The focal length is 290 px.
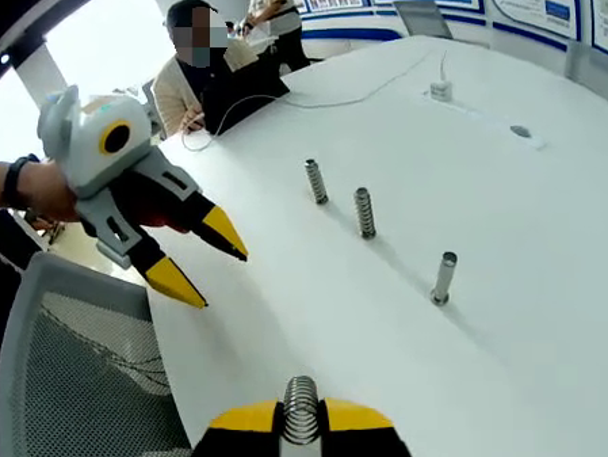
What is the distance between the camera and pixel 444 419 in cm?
14.9

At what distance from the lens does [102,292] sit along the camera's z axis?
279mm

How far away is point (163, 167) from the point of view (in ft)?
0.693

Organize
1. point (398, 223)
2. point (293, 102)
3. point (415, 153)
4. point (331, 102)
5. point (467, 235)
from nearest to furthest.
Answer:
point (467, 235) < point (398, 223) < point (415, 153) < point (331, 102) < point (293, 102)

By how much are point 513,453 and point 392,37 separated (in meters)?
3.003

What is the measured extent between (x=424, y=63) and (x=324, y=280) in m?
0.700

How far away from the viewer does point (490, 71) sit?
544 mm

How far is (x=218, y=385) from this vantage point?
0.213 meters

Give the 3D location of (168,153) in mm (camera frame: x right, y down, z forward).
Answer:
(-330, -192, 631)

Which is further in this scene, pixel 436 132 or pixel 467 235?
pixel 436 132

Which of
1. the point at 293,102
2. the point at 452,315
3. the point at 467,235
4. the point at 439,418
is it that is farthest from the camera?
the point at 293,102

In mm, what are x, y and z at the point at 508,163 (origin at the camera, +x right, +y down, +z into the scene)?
(271, -97, 303)

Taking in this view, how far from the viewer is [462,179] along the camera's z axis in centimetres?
30.4

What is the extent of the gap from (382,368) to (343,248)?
12.5cm

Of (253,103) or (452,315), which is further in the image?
(253,103)

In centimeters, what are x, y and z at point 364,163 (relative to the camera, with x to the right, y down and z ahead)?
(8.1, -8.8, 37.0)

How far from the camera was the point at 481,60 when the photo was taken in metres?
0.617

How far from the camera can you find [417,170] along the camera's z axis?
334 mm

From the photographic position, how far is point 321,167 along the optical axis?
38.8 centimetres

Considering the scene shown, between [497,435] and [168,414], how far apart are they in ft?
1.028

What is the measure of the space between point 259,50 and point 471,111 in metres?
1.944

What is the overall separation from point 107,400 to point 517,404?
0.367m

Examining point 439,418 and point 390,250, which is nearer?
point 439,418
